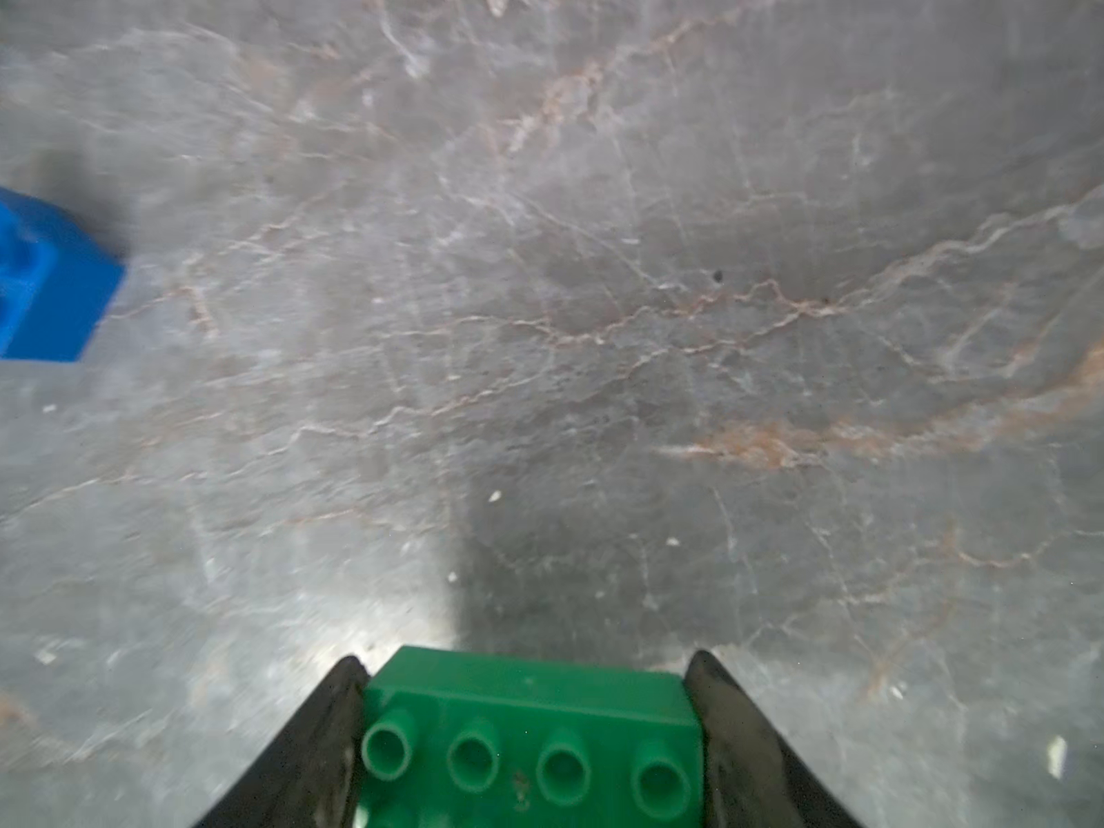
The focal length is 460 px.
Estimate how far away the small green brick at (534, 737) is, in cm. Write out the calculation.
True size ≈ 5.8 cm
Edge pixels: (364, 737), (701, 737)
Apparent size = 701 - 364 = 337 px
Depth = focal length × true size / apparent size = 460 × 5.8 / 337 = 7.9 cm
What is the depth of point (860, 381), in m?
0.111
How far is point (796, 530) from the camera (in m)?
0.114
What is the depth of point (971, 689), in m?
0.110
